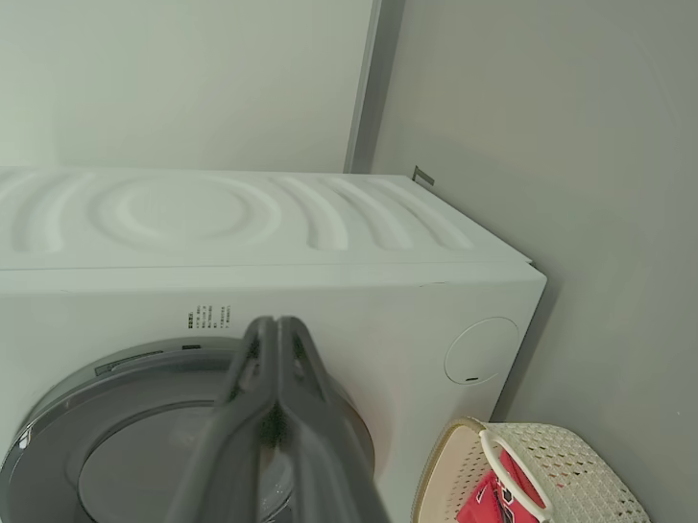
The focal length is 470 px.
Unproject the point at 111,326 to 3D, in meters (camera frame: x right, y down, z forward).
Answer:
(-0.220, 0.058, 0.405)

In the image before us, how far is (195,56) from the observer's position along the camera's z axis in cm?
95.4

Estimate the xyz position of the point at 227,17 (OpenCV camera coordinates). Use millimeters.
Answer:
(-241, -476, 952)

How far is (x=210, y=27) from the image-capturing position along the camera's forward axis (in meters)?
0.95

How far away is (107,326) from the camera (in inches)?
15.89

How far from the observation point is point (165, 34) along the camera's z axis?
0.92 meters

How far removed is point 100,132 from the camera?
0.93 m

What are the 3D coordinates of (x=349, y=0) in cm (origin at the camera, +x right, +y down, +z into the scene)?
(-0.8, -51.8, 102.1)

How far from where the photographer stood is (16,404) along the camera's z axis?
1.315 ft

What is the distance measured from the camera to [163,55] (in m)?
0.93

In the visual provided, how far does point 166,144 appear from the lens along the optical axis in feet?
3.25

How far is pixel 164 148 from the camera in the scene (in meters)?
0.99
